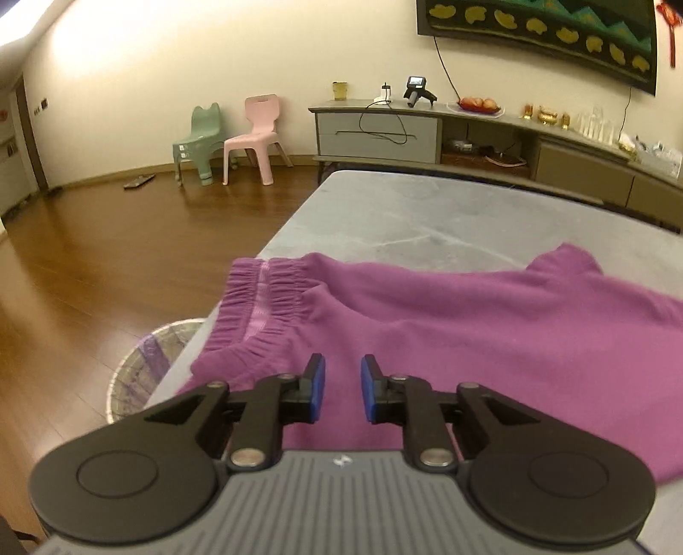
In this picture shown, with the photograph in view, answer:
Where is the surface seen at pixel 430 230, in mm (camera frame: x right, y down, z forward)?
(120, -82, 418)

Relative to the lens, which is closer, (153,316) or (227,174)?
(153,316)

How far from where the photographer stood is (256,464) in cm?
5.8

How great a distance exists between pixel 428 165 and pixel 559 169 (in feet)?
2.251

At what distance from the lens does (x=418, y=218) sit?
445 millimetres

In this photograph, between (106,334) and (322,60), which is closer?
(106,334)

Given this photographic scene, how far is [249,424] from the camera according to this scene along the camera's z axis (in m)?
0.072

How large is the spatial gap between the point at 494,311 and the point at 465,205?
0.907 ft

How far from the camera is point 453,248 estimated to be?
38.2 centimetres

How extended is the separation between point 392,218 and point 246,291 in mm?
255

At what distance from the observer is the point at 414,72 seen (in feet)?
4.815

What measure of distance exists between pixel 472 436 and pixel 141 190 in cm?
277.5

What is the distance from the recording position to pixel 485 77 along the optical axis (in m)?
1.346

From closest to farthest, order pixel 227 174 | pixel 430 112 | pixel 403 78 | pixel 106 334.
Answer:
1. pixel 106 334
2. pixel 430 112
3. pixel 403 78
4. pixel 227 174

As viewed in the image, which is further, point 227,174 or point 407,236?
point 227,174

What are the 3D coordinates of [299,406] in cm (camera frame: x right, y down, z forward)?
(-1.4, 3.6, 9.6)

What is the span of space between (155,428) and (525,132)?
73.51 inches

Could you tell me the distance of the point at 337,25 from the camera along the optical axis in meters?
1.369

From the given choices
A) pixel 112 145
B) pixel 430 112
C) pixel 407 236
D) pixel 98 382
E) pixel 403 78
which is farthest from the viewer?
pixel 112 145

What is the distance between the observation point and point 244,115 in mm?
1922

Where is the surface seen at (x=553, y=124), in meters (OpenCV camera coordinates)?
(1.185, -0.937, 1.320)

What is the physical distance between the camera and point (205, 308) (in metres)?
1.052

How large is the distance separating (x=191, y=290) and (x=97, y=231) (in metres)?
1.275
